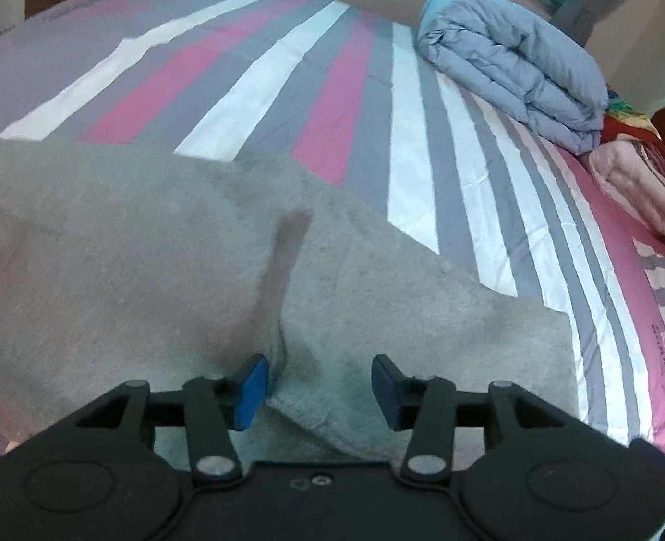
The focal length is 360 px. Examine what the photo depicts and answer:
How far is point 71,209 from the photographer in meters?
0.18

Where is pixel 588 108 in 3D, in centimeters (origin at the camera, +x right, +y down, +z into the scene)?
(67.8, -42.8, 68.5)

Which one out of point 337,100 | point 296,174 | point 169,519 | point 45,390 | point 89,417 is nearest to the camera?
point 169,519

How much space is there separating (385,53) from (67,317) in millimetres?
738

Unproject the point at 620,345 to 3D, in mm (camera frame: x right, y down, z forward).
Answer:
(401, 101, 367)

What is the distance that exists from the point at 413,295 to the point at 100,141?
294 mm

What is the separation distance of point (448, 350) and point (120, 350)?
0.19m

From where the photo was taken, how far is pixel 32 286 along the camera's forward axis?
14.6 centimetres

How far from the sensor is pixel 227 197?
0.24 meters

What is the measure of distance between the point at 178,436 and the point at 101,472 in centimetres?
9.6

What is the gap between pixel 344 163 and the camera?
0.34 m

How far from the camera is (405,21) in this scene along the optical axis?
131.3 centimetres

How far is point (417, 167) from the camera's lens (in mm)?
389

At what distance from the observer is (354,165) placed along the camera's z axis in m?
0.35

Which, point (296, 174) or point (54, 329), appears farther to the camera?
point (296, 174)

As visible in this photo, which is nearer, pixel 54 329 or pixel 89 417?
pixel 89 417

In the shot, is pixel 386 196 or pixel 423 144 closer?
pixel 386 196

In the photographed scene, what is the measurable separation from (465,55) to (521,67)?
148 millimetres

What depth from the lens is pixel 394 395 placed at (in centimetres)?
10.9

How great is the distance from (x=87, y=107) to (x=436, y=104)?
0.53 meters

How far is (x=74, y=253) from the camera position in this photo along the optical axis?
0.546ft

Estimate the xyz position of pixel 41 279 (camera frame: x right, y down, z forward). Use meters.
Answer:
(-0.163, 0.004, 0.150)

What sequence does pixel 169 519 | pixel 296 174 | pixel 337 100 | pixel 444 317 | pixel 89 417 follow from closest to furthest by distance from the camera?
pixel 169 519 → pixel 89 417 → pixel 444 317 → pixel 296 174 → pixel 337 100
